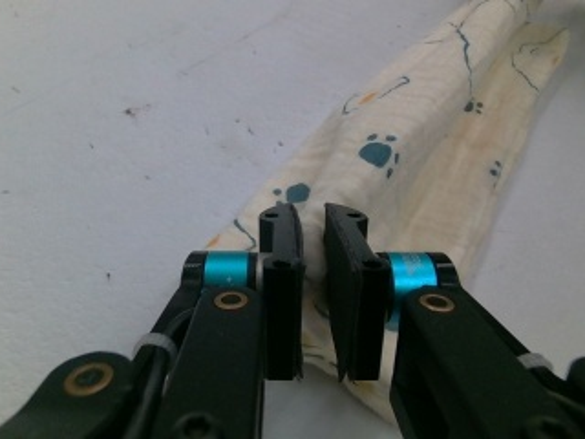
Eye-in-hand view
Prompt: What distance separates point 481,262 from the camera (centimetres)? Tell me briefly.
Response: 17.0 centimeters, roughly.

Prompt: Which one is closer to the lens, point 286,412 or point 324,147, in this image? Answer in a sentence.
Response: That's point 286,412.

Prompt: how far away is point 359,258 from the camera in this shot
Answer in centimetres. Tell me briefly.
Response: Estimated at 8.1 centimeters.

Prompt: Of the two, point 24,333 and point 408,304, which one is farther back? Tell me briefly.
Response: Looks like point 24,333.

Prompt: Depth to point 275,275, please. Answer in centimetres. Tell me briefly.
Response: Roughly 7.8 centimeters from the viewpoint.

